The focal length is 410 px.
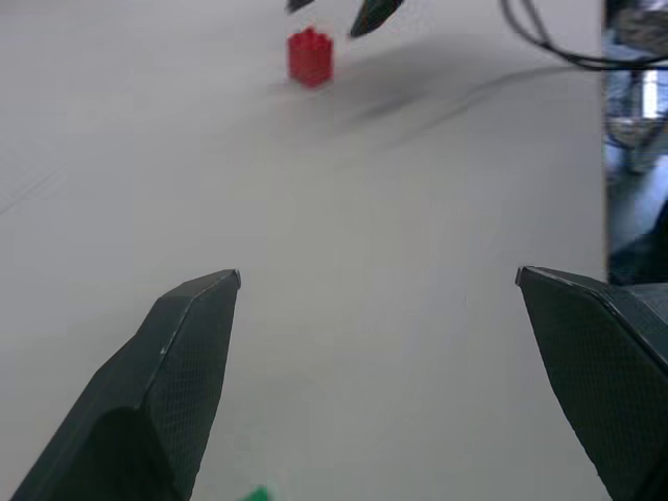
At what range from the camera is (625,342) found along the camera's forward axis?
66mm

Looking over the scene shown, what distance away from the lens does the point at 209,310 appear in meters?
0.08

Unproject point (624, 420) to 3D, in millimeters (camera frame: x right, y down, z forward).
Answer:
(47, 27, 66)

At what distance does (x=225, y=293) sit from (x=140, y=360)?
0.107 feet

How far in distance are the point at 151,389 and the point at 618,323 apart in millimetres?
74

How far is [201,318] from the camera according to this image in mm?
77

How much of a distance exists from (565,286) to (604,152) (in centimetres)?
33.4

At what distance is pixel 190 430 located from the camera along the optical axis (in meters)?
0.07

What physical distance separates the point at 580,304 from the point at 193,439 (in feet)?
0.24

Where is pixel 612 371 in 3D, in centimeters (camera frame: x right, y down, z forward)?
(4.7, 2.0, 6.9)

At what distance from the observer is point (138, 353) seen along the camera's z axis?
0.208 ft

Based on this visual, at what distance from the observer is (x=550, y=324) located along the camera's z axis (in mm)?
87

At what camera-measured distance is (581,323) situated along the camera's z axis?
0.250 ft

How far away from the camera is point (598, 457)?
0.234 feet

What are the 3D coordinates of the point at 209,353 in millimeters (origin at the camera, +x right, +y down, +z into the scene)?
(-24, 20, 79)

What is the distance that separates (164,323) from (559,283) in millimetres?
76

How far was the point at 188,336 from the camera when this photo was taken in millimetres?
70
